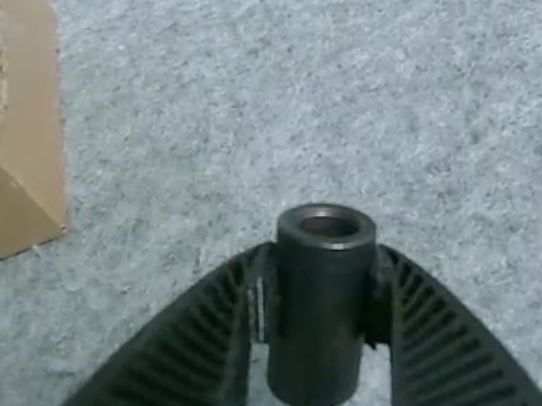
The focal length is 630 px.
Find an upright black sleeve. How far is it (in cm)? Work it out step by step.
Pixel: (321, 296)
Edges: (264, 298), (368, 314)
Span in the image = sqrt((368 - 264)**2 + (314 - 298)**2) = 105 px
True span ~ 2.2 cm
Depth = focal length * true span / span in the image = 630 * 2.2 / 105 = 13.2 cm
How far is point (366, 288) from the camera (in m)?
0.127
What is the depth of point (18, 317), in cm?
21.8
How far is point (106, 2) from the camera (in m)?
0.329
